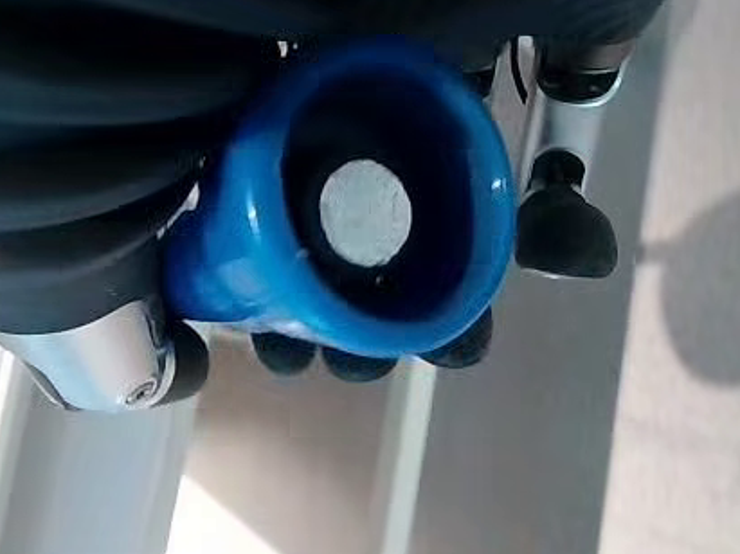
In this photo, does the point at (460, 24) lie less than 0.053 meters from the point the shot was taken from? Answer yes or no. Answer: No.
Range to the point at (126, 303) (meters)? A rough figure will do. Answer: 0.07 meters.
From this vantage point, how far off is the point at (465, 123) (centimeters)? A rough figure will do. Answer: 5 centimeters.
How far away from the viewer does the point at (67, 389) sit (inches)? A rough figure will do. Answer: 3 inches.
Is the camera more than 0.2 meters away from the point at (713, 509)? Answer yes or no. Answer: Yes.
